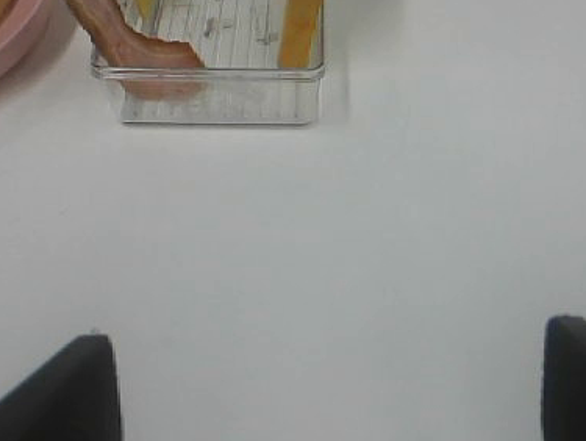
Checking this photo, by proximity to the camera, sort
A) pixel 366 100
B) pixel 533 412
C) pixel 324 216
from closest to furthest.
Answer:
pixel 533 412 < pixel 324 216 < pixel 366 100

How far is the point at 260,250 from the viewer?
415 mm

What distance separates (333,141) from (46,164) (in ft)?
0.547

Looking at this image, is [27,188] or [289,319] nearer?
[289,319]

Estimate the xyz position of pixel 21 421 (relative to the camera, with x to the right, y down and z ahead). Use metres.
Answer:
(-0.031, 0.023, 0.092)

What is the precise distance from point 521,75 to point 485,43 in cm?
3.7

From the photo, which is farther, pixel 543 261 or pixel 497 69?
pixel 497 69

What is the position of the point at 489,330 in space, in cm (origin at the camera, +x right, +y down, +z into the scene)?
(9.6, 5.4, 38.3)

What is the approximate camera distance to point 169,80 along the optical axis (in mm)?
437

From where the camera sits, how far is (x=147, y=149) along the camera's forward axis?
1.511 feet

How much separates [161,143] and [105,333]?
12.6cm

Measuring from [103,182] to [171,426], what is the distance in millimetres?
152

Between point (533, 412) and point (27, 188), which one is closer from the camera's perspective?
point (533, 412)

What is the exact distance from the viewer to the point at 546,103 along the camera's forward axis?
47.7cm

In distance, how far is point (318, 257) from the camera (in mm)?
411

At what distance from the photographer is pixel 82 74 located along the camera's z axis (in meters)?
0.499

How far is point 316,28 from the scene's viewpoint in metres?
0.471

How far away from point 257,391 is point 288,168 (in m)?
0.138

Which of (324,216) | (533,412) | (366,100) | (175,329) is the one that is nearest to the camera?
(533,412)

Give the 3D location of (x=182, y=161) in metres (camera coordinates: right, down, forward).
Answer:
(-0.064, -0.034, 0.453)

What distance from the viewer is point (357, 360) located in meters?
0.375

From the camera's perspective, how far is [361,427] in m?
0.356

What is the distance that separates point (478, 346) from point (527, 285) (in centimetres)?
4.6
